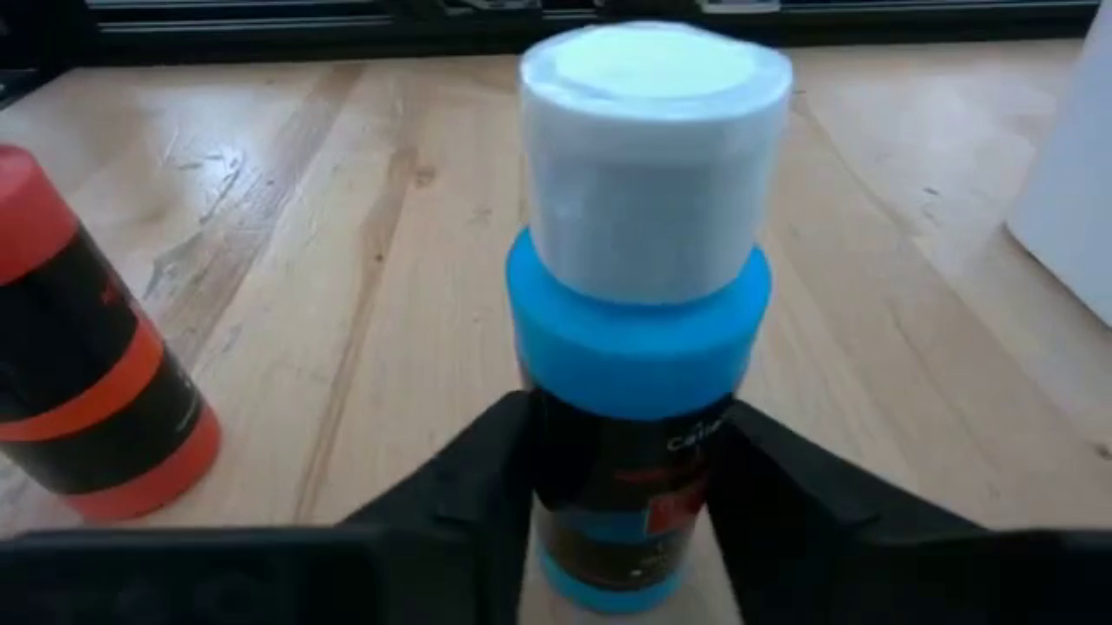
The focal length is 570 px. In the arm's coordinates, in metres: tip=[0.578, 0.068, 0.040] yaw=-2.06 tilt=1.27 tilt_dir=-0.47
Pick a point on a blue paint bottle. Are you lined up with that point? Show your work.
Blue paint bottle: pixel (642, 261)
Spot straight below the gripper: (612, 504)
Error right in the image ~ 0.000 m
Error up in the image ~ -0.024 m (measured in the arm's xy plane; from this camera angle, the point appears above the landing spot)
Image right, in the arm's axes = (cos(yaw), sin(yaw)) = (cos(-2.06), sin(-2.06)) = (-0.470, -0.883)
Image up, in the arm's axes = (-sin(yaw), cos(yaw)) = (0.883, -0.470)
Move = error right * image right + error up * image up = 0.000 * (-0.470, -0.883) + (-0.024) * (0.883, -0.470) = (-0.021, 0.011) m
Goal = tip + move = (0.578, 0.068) + (-0.021, 0.011) = (0.557, 0.079) m
Length of the move = sqrt((-0.021)**2 + 0.011**2) = 0.024 m
Lined up (within 0.02 m)? 0.024 >= 0.02, so no
